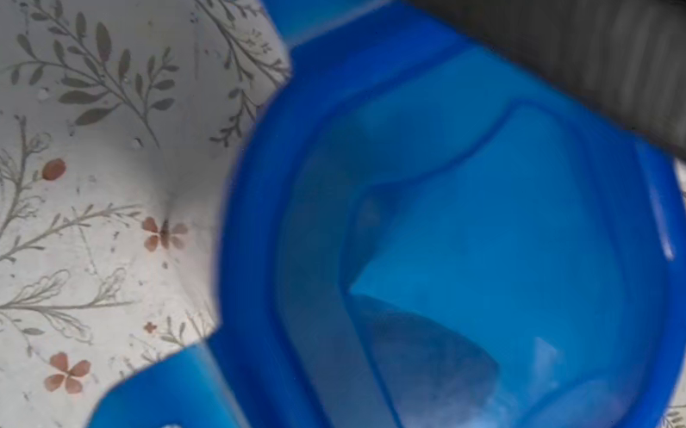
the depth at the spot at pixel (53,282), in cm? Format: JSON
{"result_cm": 19.2}
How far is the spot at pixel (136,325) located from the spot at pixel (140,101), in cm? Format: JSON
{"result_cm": 7.3}
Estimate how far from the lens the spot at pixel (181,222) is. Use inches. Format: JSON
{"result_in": 8.2}
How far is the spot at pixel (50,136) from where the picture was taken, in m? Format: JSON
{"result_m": 0.193}
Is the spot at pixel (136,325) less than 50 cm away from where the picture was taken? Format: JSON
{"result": true}
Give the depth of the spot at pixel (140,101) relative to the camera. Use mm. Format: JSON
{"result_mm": 204}
